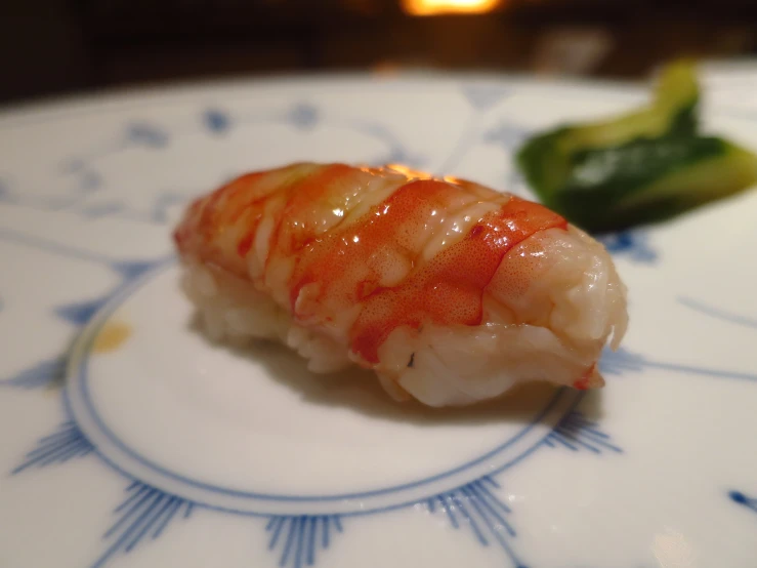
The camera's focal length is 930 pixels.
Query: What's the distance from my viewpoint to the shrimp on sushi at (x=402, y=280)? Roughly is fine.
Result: about 12 centimetres
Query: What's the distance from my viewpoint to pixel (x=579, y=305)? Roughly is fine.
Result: about 11 centimetres
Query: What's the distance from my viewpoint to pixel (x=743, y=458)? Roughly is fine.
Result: about 11 centimetres
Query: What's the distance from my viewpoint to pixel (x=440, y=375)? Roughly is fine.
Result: about 12 centimetres
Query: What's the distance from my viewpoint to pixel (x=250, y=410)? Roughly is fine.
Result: about 13 centimetres
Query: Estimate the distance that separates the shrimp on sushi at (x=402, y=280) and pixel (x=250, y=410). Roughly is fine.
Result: about 3 centimetres
